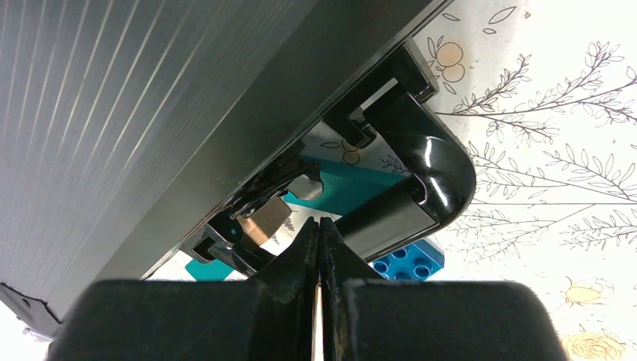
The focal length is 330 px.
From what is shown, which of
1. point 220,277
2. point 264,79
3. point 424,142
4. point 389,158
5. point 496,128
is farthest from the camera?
point 220,277

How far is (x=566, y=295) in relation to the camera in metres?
0.163

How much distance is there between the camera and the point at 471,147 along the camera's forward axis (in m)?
0.147

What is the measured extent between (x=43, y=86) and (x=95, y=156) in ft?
0.070

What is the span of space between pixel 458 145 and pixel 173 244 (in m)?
0.103

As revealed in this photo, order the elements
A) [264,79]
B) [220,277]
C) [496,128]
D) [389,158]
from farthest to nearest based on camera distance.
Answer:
[220,277], [389,158], [496,128], [264,79]

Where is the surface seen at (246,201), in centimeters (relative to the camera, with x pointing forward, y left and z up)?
(12.8, 2.9, -0.7)

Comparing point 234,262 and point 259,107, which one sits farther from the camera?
point 234,262

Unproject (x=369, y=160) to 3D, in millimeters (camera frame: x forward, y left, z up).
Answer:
(170, -25, 12)

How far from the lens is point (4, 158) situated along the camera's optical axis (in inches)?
4.35

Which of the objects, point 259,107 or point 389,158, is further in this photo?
point 389,158

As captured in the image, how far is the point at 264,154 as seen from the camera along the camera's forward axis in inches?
3.04

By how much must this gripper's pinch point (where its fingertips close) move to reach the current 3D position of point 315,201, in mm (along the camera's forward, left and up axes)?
(30, 2, 9)

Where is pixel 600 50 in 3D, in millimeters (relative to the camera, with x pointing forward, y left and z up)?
(115, -100, 48)

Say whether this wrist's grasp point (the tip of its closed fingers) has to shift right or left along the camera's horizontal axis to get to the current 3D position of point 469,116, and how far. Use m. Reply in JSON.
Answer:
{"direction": "right", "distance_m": 0.066}

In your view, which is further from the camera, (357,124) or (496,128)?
(496,128)

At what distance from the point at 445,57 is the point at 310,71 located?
97 millimetres

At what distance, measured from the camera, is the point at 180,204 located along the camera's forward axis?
3.57 inches

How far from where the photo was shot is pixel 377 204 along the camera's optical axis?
0.451 ft

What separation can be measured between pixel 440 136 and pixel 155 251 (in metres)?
0.105

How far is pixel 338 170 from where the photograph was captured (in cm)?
17.1

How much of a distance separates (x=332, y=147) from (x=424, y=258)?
77 mm

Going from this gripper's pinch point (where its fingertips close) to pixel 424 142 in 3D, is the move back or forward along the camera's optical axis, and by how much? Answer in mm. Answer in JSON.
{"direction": "back", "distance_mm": 37}

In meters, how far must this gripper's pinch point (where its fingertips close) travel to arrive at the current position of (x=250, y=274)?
0.061

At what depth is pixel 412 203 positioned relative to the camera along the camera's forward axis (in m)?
0.129

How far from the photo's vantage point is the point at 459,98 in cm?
14.0

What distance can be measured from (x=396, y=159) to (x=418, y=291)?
135 mm
